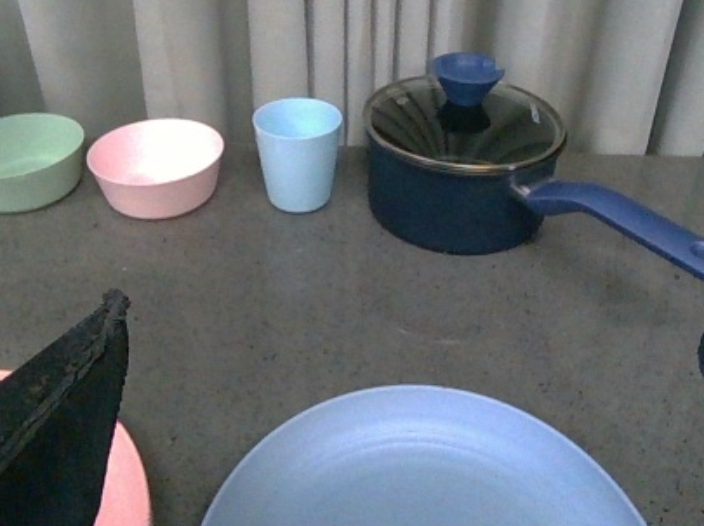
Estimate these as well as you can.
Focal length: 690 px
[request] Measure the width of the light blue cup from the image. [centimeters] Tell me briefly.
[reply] The true width of the light blue cup is 6.4 cm.
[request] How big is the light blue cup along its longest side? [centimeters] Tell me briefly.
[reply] A ruler laid along the light blue cup would read about 10.6 cm.
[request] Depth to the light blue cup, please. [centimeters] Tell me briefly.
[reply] The distance from the camera to the light blue cup is 57.8 cm.
